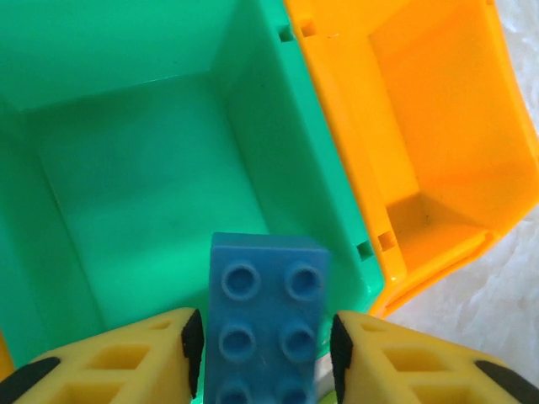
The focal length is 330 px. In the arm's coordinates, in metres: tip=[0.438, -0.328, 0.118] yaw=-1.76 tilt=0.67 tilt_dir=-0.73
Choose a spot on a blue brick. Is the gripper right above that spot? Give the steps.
Blue brick: pixel (266, 278)
Going straight down, the gripper lands at: (266, 325)
Offset right in the picture ≈ -0.005 m
Offset up in the picture ≈ 0.014 m
Picture right, in the arm's axes = (cos(yaw), sin(yaw)) = (cos(-1.76), sin(-1.76)) = (-0.188, -0.982)
Picture up, in the arm's axes = (-sin(yaw), cos(yaw)) = (0.982, -0.188)
Move = offset right × picture right + offset up × picture up = -0.005 × (-0.188, -0.982) + 0.014 × (0.982, -0.188) = (0.015, 0.002) m
Goal = tip + move = (0.438, -0.328) + (0.015, 0.002) = (0.453, -0.326) m
Distance to move = √(0.015² + 0.002²) = 0.015 m
Lined up (within 0.02 m)? 0.015 < 0.02, so yes
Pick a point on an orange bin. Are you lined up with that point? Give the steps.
Orange bin: pixel (431, 126)
Going straight down, the gripper lands at: (266, 325)
Offset right in the picture ≈ 0.142 m
Offset up in the picture ≈ 0.097 m
Picture right, in the arm's axes = (cos(yaw), sin(yaw)) = (cos(-1.76), sin(-1.76)) = (-0.188, -0.982)
Picture up, in the arm's axes = (-sin(yaw), cos(yaw)) = (0.982, -0.188)
Move = offset right × picture right + offset up × picture up = 0.142 × (-0.188, -0.982) + 0.097 × (0.982, -0.188) = (0.069, -0.158) m
Goal = tip + move = (0.438, -0.328) + (0.069, -0.158) = (0.507, -0.486) m
Distance to move = √(0.069² + (-0.158)²) = 0.172 m
Lined up (within 0.02 m)? 0.172 ≥ 0.02, so no
